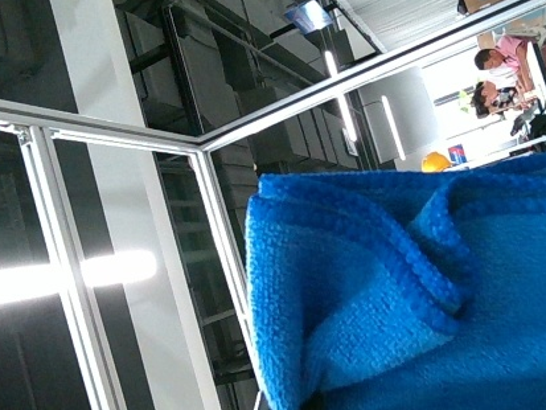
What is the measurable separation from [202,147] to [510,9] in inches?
30.08

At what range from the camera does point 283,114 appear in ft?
4.069

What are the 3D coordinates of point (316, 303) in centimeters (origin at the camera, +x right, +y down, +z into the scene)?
(1.2, 2.7, 13.8)

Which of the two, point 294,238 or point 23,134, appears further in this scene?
point 23,134

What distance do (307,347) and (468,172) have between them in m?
0.066

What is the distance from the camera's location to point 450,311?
0.422 ft

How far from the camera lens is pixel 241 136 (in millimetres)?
1289

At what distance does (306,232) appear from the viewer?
0.134 metres

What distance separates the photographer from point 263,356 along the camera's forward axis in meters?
0.133

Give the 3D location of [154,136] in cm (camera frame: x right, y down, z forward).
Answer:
(-25.9, -14.8, 116.7)

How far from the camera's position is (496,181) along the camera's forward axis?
0.454 feet

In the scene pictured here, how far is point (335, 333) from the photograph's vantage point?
13.5 centimetres

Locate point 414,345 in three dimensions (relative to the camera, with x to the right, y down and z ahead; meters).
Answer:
(0.037, 0.037, 0.129)

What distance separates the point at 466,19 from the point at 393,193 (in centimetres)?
106.1

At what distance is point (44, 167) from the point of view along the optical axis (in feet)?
2.922

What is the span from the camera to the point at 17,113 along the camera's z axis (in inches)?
34.21

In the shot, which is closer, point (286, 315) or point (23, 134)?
point (286, 315)

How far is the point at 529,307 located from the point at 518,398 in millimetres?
25

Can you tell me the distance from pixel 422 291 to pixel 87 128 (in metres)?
0.957

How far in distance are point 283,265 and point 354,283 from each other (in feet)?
0.065
